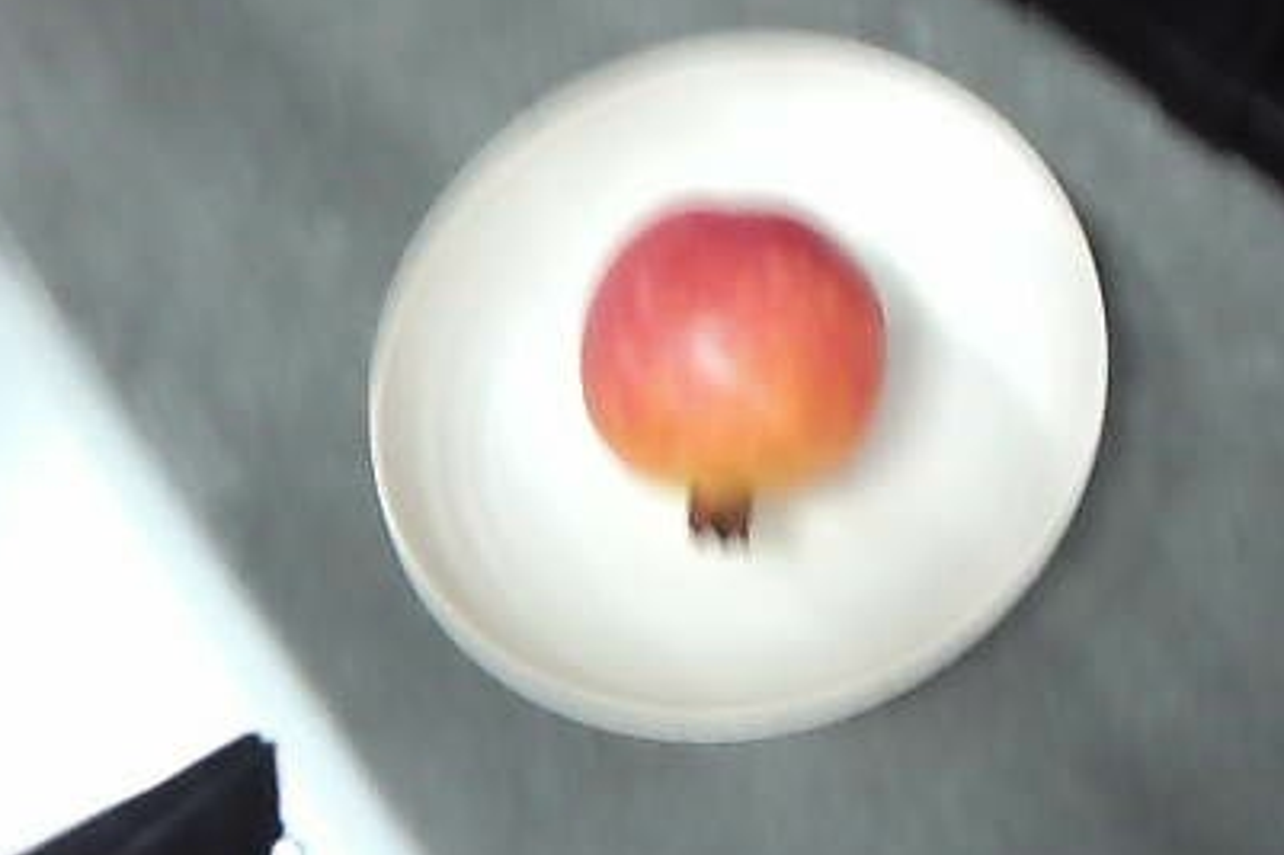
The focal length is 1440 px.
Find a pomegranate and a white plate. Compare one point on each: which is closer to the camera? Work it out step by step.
Pomegranate: at (734, 341), depth ≈ 34.0 cm
White plate: at (555, 561), depth ≈ 39.1 cm
Depths: 34.0 < 39.1
Closer to the camera: pomegranate
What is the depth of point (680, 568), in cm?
39.0
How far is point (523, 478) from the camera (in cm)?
40.2
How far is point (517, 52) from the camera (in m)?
0.47
